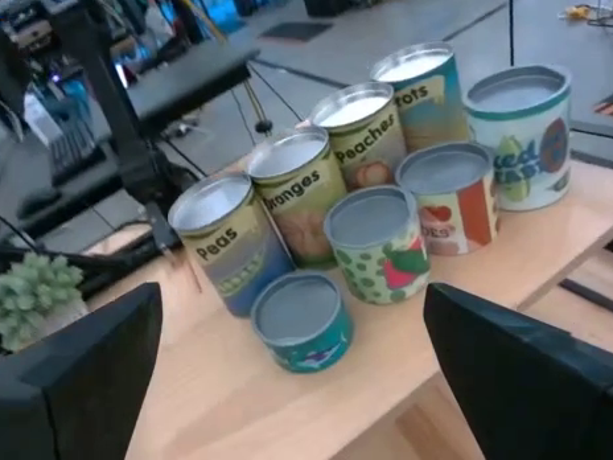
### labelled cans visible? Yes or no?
yes

